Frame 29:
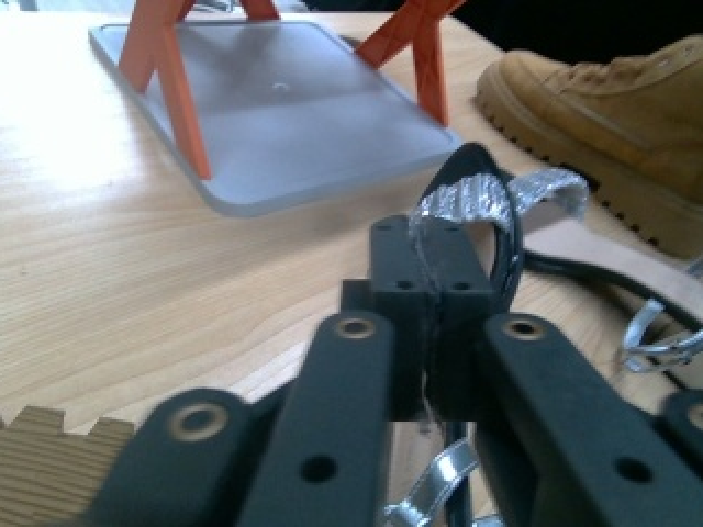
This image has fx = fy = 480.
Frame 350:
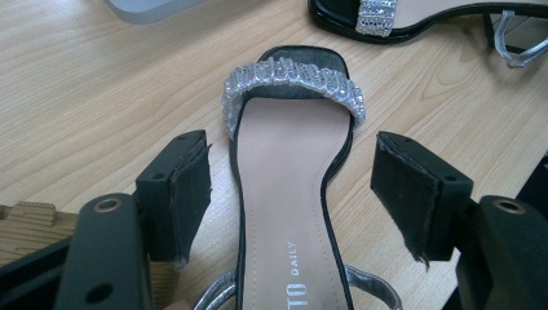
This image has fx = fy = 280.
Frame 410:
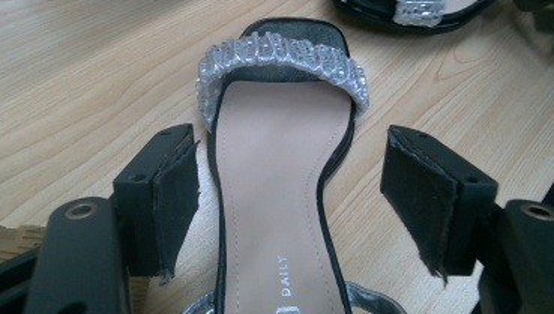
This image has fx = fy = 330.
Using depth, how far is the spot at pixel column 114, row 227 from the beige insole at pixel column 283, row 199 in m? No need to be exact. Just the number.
0.10
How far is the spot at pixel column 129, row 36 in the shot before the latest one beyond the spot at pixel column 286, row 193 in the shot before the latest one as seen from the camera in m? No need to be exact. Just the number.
0.07
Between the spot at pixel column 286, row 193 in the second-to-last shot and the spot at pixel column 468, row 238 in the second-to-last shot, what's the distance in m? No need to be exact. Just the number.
0.10
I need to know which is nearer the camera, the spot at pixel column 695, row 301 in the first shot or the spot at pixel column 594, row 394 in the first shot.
spot at pixel column 594, row 394 in the first shot
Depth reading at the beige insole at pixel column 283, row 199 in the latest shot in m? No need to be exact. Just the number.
0.15
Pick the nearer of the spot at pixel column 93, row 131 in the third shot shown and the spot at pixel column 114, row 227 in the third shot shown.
spot at pixel column 114, row 227 in the third shot shown
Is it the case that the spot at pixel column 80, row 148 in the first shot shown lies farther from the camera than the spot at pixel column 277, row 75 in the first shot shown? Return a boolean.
False
